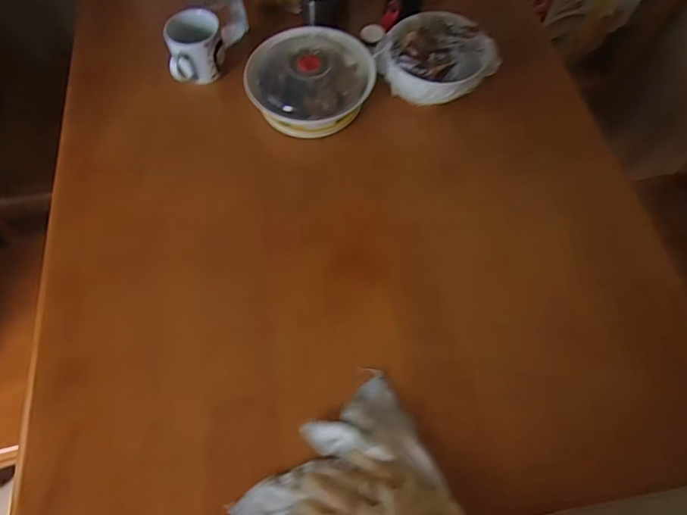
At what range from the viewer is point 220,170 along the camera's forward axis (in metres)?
0.673

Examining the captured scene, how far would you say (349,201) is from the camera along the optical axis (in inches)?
25.31

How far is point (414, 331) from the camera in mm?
561

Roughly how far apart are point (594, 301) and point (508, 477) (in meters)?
0.237

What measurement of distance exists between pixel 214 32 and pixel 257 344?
47.8cm

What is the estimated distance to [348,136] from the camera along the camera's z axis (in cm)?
69.0

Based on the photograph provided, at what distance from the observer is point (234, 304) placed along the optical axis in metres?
0.564

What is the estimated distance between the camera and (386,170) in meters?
0.661

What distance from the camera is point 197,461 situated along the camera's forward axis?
1.613 feet

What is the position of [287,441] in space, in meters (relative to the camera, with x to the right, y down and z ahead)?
(-0.063, 0.206, 0.500)

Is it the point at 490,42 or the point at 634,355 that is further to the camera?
the point at 490,42

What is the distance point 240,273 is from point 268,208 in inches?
4.31

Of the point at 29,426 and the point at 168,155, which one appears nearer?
the point at 29,426

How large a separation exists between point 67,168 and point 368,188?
44.0cm

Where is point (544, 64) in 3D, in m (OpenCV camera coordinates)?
(0.320, -0.307, 0.709)

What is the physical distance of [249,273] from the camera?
58.2 centimetres

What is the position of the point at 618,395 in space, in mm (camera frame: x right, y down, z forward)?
(316, 159, 512)

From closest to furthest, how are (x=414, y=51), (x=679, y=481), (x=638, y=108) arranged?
(x=679, y=481), (x=414, y=51), (x=638, y=108)

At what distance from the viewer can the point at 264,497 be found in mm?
465

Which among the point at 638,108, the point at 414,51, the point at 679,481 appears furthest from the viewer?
the point at 638,108

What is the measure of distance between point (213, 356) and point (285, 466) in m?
0.152

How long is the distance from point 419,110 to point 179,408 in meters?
0.531
